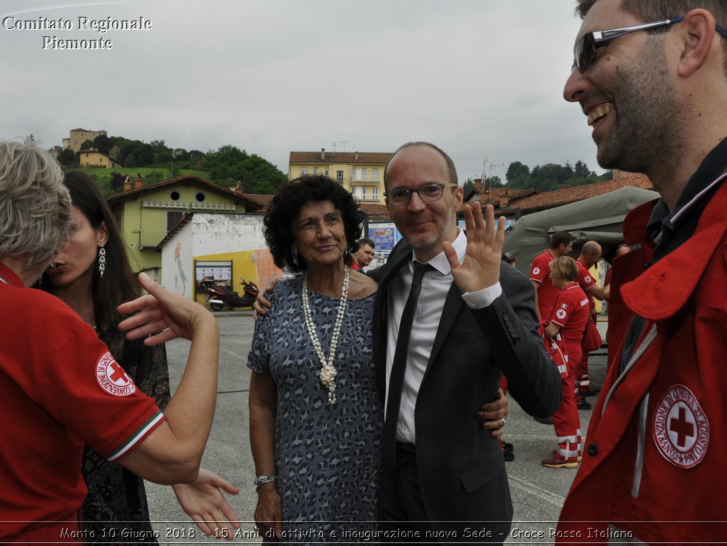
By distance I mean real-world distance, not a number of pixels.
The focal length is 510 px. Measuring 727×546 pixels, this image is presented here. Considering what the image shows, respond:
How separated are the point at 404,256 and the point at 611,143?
45.0 inches

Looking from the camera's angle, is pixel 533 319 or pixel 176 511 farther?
pixel 176 511

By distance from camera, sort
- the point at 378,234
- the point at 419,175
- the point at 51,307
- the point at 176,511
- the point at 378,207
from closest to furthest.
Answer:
the point at 51,307 < the point at 419,175 < the point at 176,511 < the point at 378,234 < the point at 378,207

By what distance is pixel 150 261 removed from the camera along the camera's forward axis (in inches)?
1423

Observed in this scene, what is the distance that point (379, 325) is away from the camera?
2255 mm

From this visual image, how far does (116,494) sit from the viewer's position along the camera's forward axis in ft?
6.58

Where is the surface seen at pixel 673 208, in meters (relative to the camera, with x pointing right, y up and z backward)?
(0.75, 0.16, -1.26)

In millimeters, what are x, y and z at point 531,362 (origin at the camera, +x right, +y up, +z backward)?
(587, -312, -1790)

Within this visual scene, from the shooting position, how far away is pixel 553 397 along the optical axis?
1927 mm

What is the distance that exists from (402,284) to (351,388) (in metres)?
0.52

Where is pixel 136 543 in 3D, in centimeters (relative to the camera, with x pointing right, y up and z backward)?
(-91, -109, -201)

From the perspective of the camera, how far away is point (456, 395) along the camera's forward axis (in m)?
1.96

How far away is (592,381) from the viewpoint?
9120 mm

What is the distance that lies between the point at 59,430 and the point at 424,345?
4.30ft

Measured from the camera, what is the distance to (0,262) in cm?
131

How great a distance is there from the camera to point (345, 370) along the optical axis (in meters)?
2.26

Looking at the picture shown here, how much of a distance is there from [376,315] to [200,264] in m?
25.5

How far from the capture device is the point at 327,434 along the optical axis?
7.22 feet

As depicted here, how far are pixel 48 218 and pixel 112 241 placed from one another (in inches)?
38.8

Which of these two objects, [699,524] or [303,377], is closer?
[699,524]

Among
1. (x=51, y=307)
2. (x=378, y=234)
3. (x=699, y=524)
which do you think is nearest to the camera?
(x=699, y=524)

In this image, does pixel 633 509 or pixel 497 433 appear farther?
pixel 497 433

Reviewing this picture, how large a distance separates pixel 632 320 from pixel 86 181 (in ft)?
7.31
